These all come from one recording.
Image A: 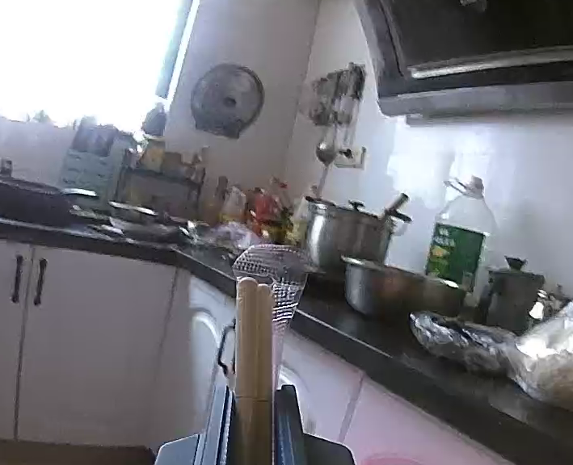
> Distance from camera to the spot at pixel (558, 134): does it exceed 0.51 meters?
yep
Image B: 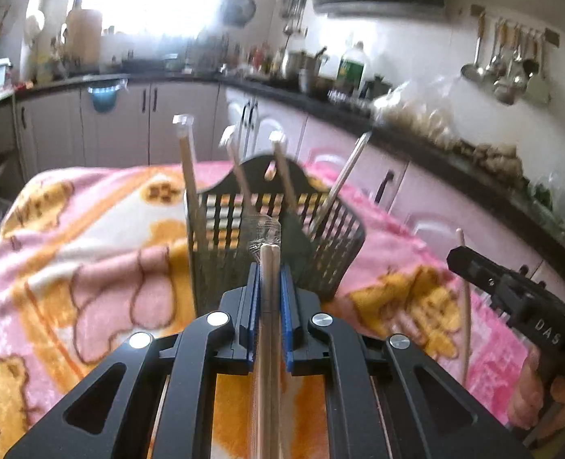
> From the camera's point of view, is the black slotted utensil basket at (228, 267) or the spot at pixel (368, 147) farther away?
spot at pixel (368, 147)
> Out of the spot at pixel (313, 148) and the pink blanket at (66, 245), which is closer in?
pink blanket at (66, 245)
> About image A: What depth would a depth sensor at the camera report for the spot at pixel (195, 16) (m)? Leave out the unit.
1.91
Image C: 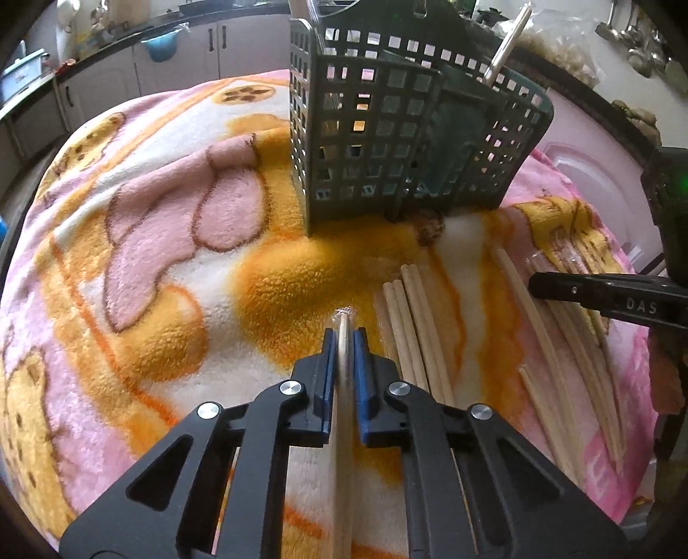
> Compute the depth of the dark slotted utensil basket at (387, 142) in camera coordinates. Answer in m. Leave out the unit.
0.13
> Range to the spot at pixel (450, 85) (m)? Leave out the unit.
0.14
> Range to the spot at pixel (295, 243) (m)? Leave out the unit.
0.15
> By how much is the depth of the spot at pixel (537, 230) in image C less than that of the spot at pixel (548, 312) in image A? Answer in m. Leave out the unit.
0.64
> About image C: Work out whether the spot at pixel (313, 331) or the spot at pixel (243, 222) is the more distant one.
spot at pixel (243, 222)
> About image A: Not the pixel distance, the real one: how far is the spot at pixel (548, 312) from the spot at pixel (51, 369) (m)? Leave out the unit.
1.23
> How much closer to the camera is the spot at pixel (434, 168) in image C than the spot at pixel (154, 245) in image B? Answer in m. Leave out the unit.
0.15
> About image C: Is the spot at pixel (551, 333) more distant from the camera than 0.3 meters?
nope
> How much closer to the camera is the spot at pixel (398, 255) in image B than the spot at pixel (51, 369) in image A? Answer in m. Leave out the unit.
0.81
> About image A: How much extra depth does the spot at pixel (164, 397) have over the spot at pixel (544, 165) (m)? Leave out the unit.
0.26
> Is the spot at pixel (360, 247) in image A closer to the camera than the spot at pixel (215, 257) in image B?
nope
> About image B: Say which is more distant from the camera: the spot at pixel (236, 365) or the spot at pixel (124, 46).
spot at pixel (124, 46)
